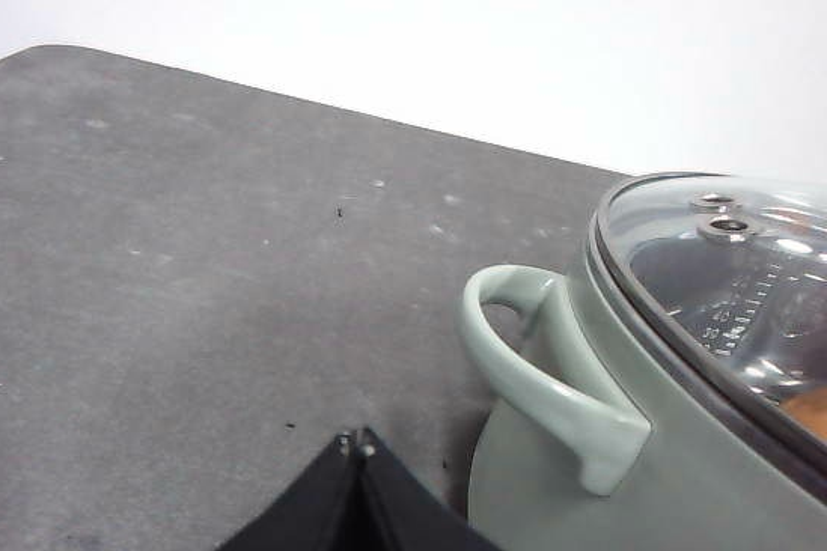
what is distance of the lid near (x=722, y=274) to the camera
Answer in inches. Answer in JSON.
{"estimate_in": 10.9}

What lateral offset do the fingertips have to make up to be aligned with the lid near (x=722, y=274) (inches)? Answer in JSON. Positive means right.
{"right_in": 5.8}

